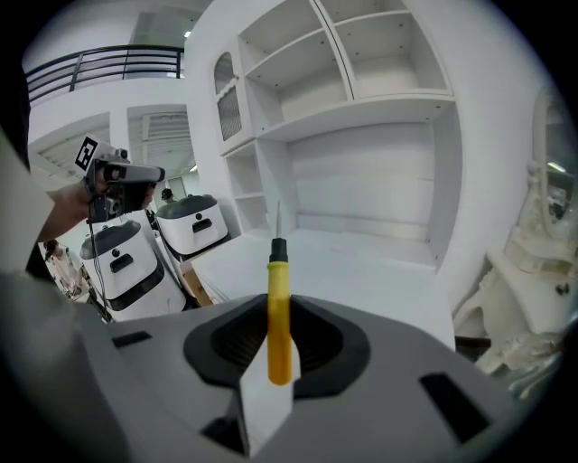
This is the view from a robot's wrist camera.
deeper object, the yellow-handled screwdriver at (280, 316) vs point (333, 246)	Point (333, 246)
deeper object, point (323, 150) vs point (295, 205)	Point (295, 205)
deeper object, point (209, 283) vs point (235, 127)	Point (235, 127)
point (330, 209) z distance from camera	70 cm
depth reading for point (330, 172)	62 cm
